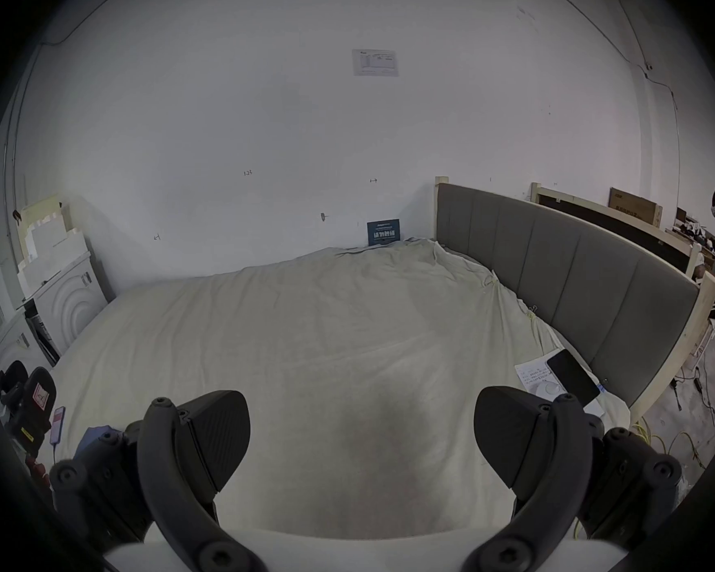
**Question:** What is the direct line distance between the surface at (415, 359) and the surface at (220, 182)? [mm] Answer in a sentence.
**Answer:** It's about 1150 millimeters.

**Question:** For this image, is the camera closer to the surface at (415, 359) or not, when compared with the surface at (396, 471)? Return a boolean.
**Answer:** false

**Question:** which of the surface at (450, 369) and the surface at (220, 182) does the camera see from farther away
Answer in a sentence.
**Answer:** The surface at (220, 182), it's more distant.

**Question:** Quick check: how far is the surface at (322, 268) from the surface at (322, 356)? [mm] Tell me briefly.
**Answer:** Estimated: 521 millimeters.

